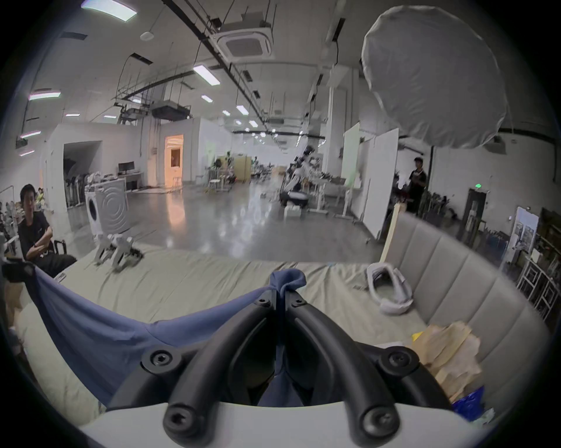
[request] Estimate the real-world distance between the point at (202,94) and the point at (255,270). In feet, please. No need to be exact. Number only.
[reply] 24
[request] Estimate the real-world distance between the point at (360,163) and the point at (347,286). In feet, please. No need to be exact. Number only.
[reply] 12
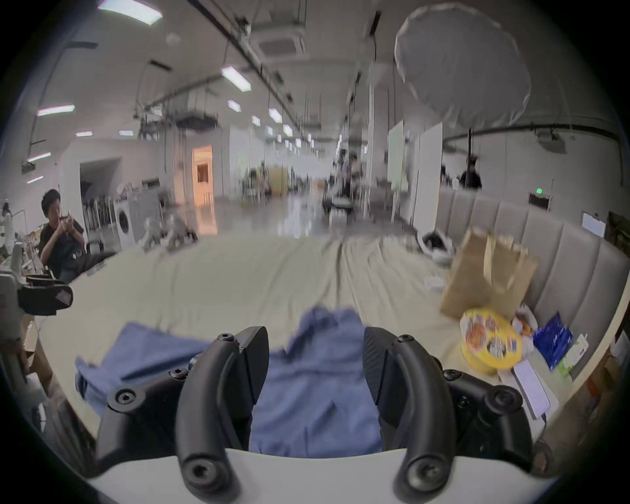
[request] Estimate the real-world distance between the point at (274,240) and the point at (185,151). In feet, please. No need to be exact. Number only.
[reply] 25
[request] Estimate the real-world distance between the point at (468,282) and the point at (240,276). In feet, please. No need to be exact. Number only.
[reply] 2
